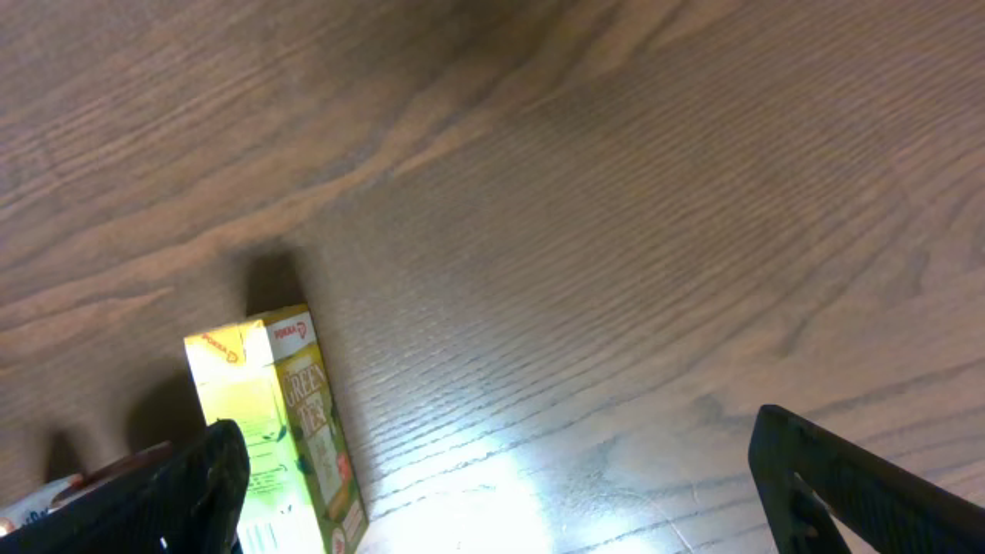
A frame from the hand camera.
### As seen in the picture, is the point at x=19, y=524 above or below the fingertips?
Below.

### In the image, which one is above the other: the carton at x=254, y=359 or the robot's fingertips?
The carton at x=254, y=359.

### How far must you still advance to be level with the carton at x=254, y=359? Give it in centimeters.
Roughly 11.3 cm.

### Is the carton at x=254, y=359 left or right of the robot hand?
Left.

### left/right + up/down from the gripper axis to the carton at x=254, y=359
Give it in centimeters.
Left by 10.4 cm, then down by 5.5 cm.

